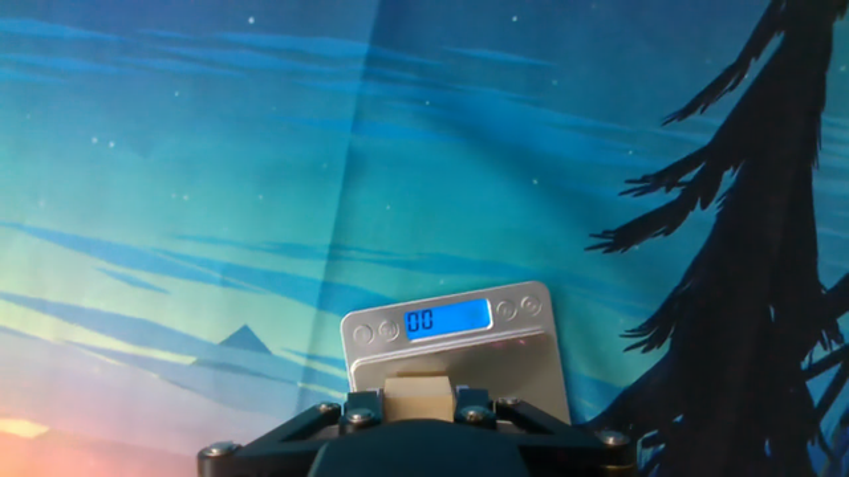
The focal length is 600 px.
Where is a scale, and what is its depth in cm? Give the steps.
Location: (475, 337)
Endpoints: (350, 383), (557, 350)
Apparent span = sqrt((557 - 350)^2 + (383 - 350)^2) = 210 px
Real span: about 10.3 cm
Depth = focal length * real span / apparent span = 600 * 10.3 / 210 = 29.4 cm
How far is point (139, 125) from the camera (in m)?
0.293
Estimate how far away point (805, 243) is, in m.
0.315
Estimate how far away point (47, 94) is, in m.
0.290
